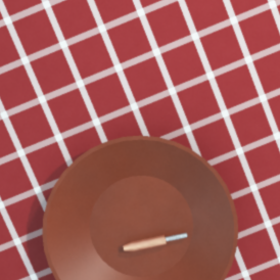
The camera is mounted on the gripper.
Input: Can you tell if the plate @ (134,208) is more than 25 centimeters away from the camera?
Output: yes
Input: What distance is there between the plate @ (134,208) and the plug @ (151,242)?
Output: 3.0 centimeters
Input: Give me the depth of the point at (133,178).
Output: 32.6 centimeters
Input: distance camera the plug @ (151,242)
Output: 32.1 centimeters
Input: Give me the range from the camera to the point at (142,272).
Output: 33.1 centimeters
Input: Tell me the distance between the camera and the point at (105,87).
Output: 32.7 centimeters
Input: the depth at the point at (180,49)?
Output: 32.3 centimeters
